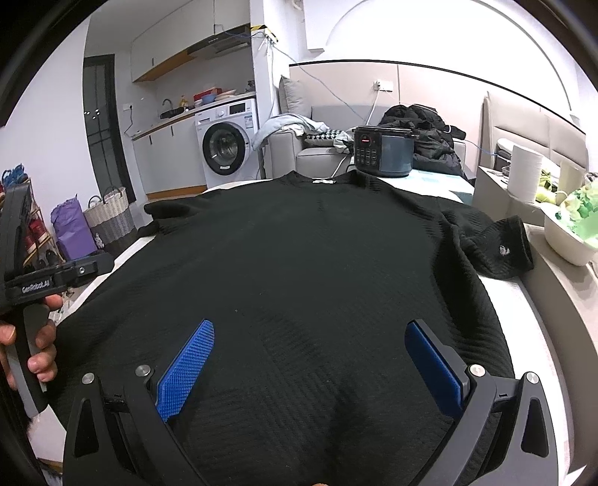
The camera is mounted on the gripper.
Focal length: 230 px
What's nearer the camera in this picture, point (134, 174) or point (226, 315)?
I'd say point (226, 315).
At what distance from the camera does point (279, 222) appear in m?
The depth is 0.364 m.
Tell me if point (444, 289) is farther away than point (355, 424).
yes
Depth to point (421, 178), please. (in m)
Point (421, 178) sits about 0.923 m away.
